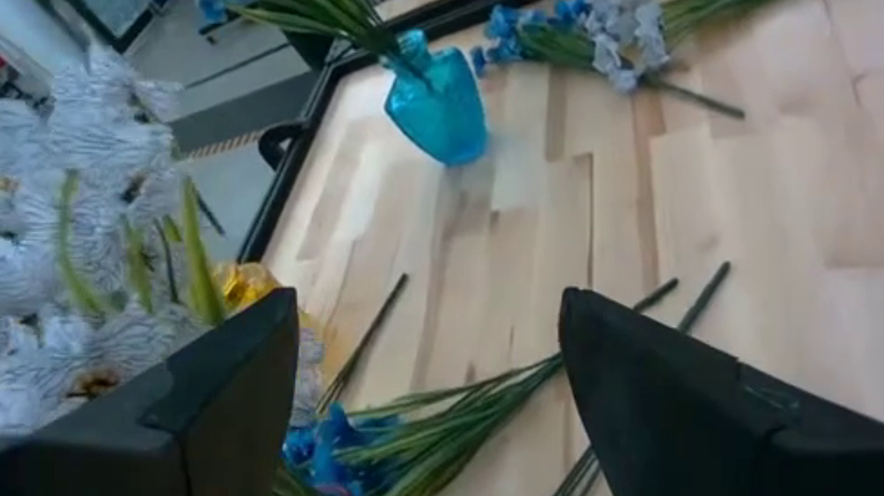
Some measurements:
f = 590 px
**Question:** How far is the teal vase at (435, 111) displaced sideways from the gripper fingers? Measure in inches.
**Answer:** right: 1.6 inches

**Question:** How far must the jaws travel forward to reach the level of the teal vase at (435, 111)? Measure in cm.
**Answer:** approx. 43.0 centimeters

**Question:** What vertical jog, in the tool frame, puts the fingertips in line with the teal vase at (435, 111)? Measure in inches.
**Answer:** down: 1.6 inches

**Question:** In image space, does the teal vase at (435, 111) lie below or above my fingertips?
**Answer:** above

